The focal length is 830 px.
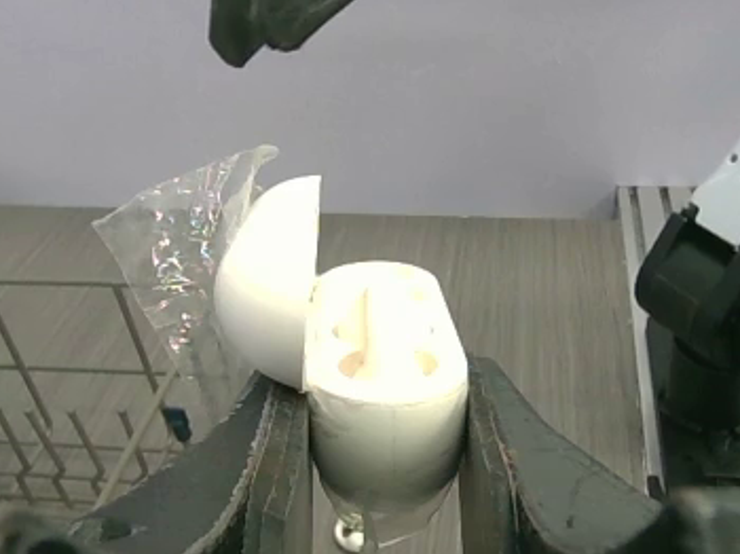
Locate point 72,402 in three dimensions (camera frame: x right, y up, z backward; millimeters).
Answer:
(-222, -94, -633)

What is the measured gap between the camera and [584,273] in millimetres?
710

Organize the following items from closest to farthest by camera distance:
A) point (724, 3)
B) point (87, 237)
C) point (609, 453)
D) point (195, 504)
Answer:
point (195, 504)
point (609, 453)
point (724, 3)
point (87, 237)

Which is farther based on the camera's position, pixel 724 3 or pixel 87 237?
pixel 87 237

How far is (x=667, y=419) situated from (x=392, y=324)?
0.473 metres

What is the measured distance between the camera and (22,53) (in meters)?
0.846

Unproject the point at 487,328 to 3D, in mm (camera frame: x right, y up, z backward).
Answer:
(94, -41, -662)

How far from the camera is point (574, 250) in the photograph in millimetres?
742

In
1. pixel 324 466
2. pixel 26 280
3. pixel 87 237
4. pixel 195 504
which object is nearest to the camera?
pixel 195 504

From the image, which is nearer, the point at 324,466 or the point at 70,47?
the point at 324,466

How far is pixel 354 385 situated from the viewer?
0.114 meters

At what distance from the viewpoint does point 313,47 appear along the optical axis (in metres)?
0.782

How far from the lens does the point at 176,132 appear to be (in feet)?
2.833

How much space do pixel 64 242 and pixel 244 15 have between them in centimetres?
62.2

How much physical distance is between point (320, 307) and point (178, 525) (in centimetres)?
5.9

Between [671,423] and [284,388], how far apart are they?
18.86 inches

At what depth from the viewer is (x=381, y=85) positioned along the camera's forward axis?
79.0cm

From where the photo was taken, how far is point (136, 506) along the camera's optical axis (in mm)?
80

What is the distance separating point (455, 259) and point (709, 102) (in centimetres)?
27.5

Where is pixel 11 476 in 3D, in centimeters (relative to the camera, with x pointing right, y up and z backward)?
(-24.4, -13.6, -57.5)

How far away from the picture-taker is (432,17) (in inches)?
29.31

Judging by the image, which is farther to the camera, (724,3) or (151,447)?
(724,3)

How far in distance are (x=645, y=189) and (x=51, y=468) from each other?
1.907 ft
